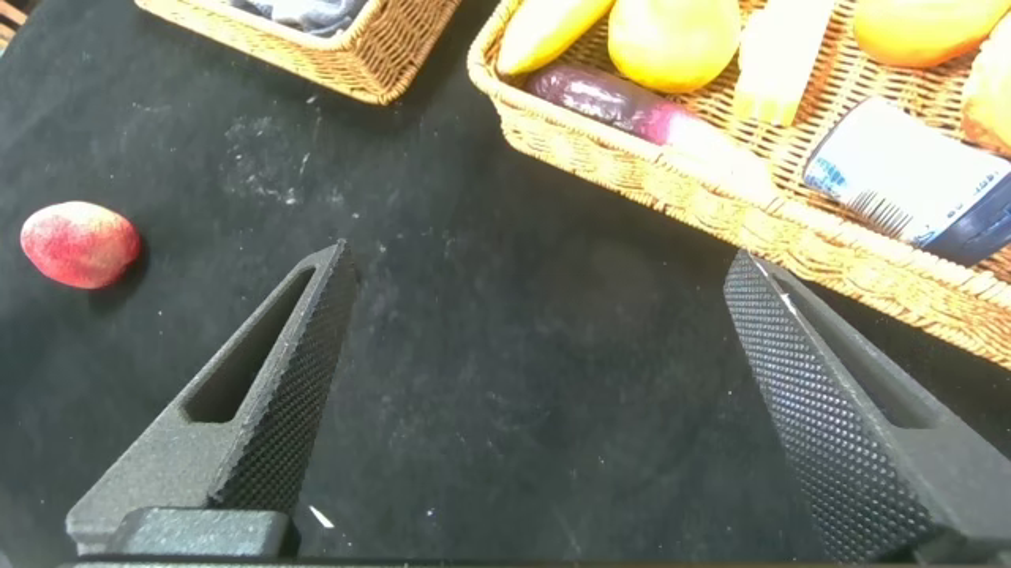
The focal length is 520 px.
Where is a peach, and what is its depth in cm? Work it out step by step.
Pixel: (79, 237)
Opposite edges: (64, 282), (94, 206)
Apparent size = √((94 − 64)² + (282 − 206)²) = 82 px
True size ≈ 6.5 cm
Distance = focal length × true size ÷ apparent size = 520 × 6.5 ÷ 82 = 41.2 cm
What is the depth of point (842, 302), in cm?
26.3
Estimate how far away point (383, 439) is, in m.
0.323
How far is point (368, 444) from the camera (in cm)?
32.5
